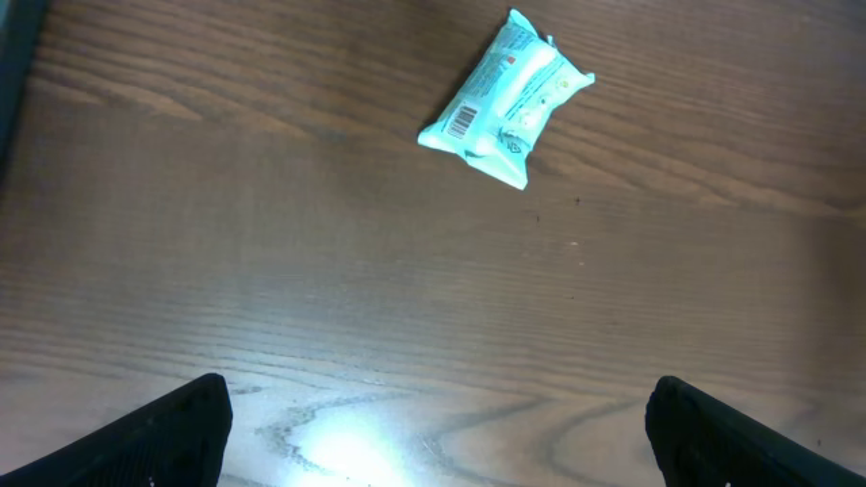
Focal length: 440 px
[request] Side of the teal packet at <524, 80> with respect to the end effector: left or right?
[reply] From what I can see, right.
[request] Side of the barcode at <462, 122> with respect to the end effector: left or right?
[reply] From what I can see, right.
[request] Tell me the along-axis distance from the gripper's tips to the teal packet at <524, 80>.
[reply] Something like 26.8 cm.
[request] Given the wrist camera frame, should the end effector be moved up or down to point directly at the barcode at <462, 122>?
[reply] Shift up, then it points at the barcode at <462, 122>.
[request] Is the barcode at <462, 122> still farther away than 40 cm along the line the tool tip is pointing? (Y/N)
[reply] N
